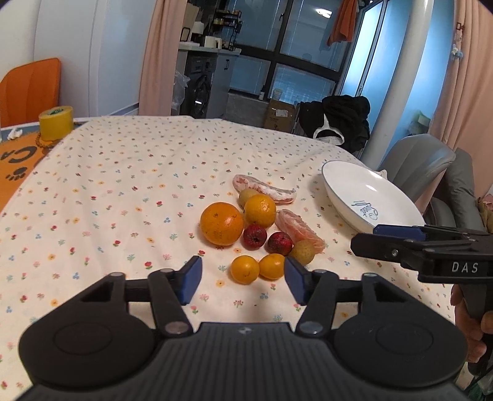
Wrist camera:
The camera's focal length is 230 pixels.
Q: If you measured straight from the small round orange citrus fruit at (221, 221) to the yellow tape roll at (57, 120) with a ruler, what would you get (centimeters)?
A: 39.5 cm.
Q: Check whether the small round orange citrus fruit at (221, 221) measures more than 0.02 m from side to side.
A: Yep.
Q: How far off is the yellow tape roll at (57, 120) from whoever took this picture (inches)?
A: 12.1 in.
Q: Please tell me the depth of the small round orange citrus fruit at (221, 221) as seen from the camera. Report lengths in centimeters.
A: 21.2 cm.
